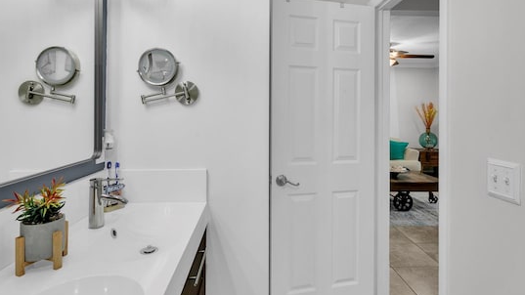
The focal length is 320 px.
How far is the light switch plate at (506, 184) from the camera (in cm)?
110.9
